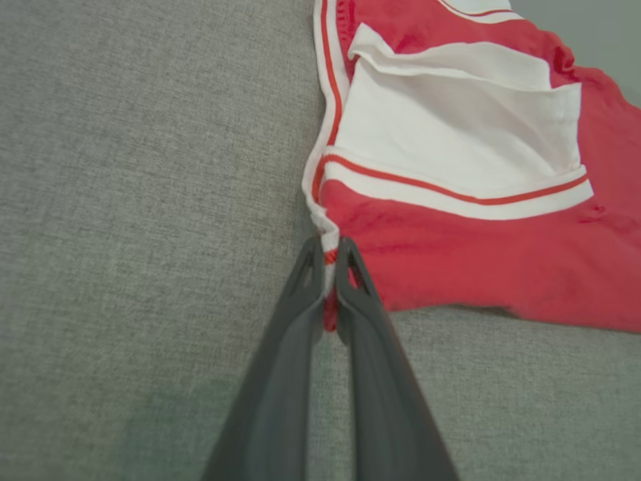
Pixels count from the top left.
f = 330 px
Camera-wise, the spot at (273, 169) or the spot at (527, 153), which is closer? the spot at (273, 169)
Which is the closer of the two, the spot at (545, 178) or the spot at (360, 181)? the spot at (360, 181)
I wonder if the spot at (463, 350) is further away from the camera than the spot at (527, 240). nope
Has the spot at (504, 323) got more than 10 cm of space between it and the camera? yep
